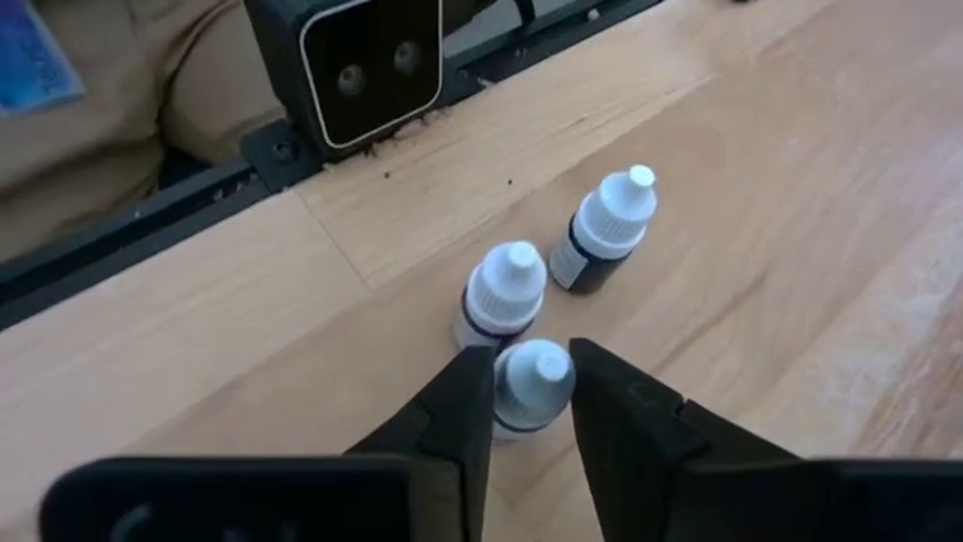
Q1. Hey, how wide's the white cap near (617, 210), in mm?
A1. 16 mm.

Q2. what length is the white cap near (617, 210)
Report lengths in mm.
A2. 25 mm.

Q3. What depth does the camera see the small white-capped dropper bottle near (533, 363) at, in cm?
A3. 9.6 cm.

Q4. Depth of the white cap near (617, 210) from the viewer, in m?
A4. 0.116 m.

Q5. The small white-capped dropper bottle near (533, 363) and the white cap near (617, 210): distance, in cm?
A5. 4.4 cm.

